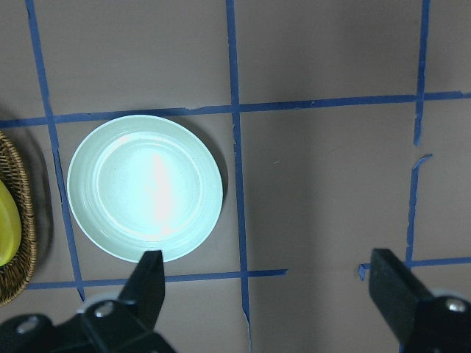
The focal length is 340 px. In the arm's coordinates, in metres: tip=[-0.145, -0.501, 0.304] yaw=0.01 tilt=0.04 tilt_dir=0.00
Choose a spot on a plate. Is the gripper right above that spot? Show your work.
Plate: pixel (144, 184)
Where the gripper would land: (246, 157)
Gap right in the picture ≈ -0.136 m
Gap up in the picture ≈ -0.032 m
Picture right, in the arm's axes = (cos(yaw), sin(yaw)) = (cos(0.01), sin(0.01)) = (1.000, 0.010)
Picture up, in the arm's axes = (-sin(yaw), cos(yaw)) = (-0.010, 1.000)
Move = gap right × picture right + gap up × picture up = -0.136 × (1.000, 0.010) + (-0.032) × (-0.010, 1.000) = (-0.136, -0.033) m
Goal = tip + move = (-0.145, -0.501) + (-0.136, -0.033) = (-0.281, -0.534) m
Length of the move = √((-0.136)² + (-0.033)²) = 0.140 m
Lined up (within 0.02 m)? 0.140 ≥ 0.02, so no
